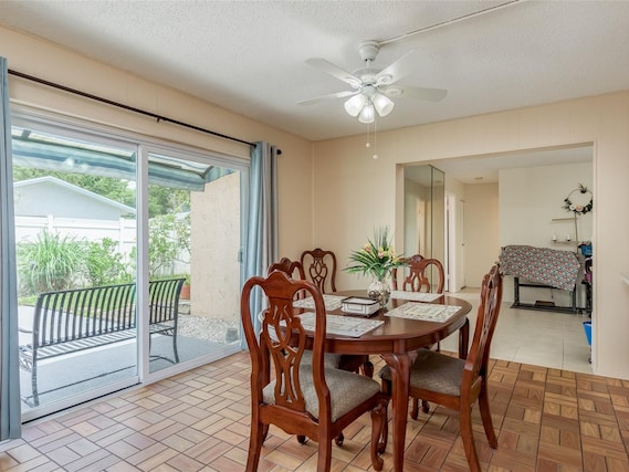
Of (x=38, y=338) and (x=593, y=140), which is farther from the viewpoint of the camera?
(x=593, y=140)

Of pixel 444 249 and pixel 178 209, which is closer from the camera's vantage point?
pixel 178 209

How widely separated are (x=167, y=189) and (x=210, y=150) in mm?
573

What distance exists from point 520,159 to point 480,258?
2871mm

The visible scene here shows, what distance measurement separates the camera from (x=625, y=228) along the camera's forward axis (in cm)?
303

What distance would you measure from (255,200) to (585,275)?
199 inches

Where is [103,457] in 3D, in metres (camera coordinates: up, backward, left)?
(-1.22, -2.05, 1.17)

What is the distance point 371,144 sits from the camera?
4.39m

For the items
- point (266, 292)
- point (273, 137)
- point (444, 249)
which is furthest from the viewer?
point (444, 249)

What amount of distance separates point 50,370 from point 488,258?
768 cm

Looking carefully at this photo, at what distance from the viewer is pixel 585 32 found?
2171mm

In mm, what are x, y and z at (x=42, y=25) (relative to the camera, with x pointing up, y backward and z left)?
(1247, -2203, 1614)

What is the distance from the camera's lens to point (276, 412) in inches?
67.7

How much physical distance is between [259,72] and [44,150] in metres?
1.58

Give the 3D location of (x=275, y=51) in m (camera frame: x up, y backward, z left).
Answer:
(1.24, -2.46, 0.26)

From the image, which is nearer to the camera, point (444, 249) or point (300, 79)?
point (300, 79)

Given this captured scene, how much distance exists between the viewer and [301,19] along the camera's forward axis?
6.81 feet

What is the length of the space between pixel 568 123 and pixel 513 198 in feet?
10.8

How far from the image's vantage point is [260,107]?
3.58 meters

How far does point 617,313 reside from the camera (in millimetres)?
3071

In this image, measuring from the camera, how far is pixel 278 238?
164 inches

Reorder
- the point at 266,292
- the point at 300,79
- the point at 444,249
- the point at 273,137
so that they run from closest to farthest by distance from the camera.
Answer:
the point at 266,292, the point at 300,79, the point at 273,137, the point at 444,249

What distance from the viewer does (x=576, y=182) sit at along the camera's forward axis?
585 cm
